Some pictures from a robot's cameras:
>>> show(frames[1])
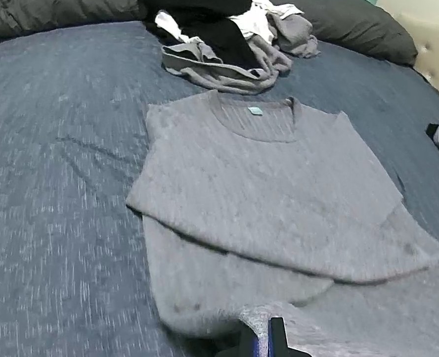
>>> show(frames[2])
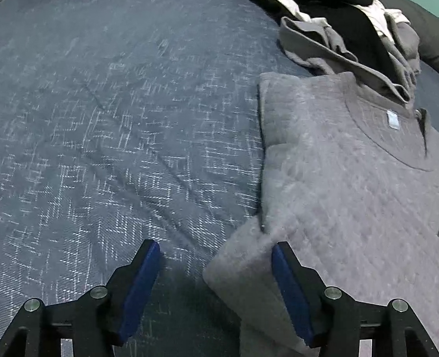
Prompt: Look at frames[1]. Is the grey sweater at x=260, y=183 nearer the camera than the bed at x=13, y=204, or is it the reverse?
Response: the bed

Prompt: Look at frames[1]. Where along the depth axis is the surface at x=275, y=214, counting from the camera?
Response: 15.5 in

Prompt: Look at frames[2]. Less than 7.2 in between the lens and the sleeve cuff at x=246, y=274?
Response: yes

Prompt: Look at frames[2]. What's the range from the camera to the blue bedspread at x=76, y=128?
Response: 6.9 in

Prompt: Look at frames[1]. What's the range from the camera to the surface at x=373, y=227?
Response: 16.1 in

